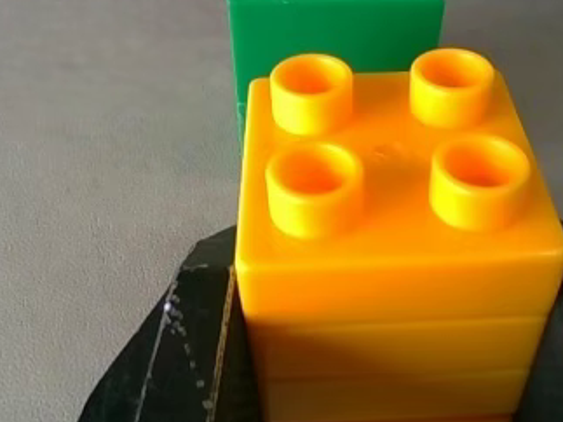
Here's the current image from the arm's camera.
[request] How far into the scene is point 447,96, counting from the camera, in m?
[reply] 0.076 m or so.
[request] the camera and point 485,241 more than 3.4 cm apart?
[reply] yes
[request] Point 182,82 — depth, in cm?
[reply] The camera is 13.8 cm from point 182,82.
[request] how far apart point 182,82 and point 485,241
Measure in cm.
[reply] Straight line: 8.7 cm.
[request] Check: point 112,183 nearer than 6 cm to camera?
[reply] no
